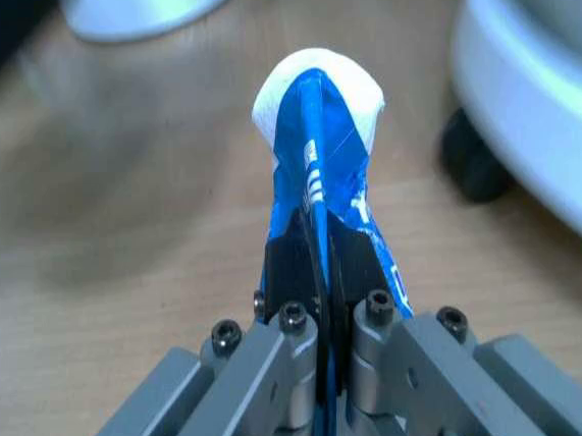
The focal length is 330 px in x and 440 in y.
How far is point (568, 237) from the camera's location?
270mm

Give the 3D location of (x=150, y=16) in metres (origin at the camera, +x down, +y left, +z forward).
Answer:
(-0.245, 0.228, 0.521)

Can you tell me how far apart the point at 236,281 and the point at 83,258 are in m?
0.164

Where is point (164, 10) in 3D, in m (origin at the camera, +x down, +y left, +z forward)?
(-0.253, 0.206, 0.524)

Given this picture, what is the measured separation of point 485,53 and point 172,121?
14.11 inches

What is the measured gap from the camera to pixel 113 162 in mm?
398

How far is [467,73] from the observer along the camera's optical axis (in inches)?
9.27

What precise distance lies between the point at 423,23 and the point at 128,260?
48.4 centimetres

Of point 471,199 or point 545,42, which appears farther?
point 471,199

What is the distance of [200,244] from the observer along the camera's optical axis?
308mm

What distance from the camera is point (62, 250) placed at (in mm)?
323

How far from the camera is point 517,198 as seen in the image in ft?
0.980

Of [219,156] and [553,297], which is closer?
[553,297]

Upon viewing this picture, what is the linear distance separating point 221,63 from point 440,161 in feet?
1.128

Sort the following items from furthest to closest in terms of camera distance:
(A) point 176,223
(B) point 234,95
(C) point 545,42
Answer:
1. (B) point 234,95
2. (A) point 176,223
3. (C) point 545,42

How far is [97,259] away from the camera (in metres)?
0.311

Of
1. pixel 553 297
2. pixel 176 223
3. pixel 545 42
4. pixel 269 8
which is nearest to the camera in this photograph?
pixel 545 42

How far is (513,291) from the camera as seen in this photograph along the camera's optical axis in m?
0.250

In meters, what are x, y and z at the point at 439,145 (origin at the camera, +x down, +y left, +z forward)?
(-0.057, -0.155, 0.349)

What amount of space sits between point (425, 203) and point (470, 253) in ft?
0.171

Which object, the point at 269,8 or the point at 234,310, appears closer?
the point at 234,310

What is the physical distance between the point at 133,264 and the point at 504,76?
31.3 cm

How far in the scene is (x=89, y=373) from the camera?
0.246 metres
